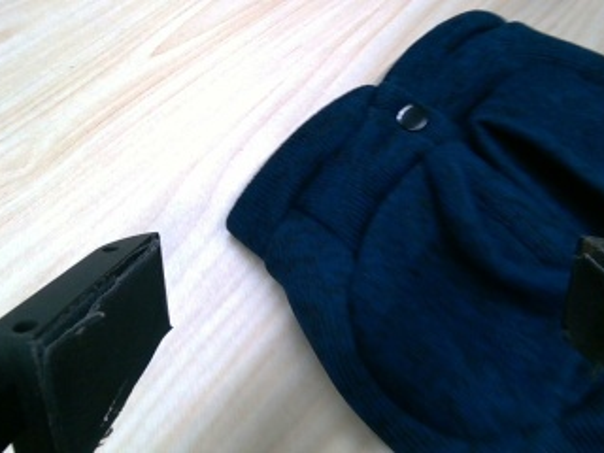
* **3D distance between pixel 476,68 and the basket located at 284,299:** Not in this picture.
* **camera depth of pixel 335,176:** 15.5 centimetres.
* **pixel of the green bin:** No green bin visible.
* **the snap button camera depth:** 16.5 centimetres.
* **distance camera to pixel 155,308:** 8.7 centimetres.
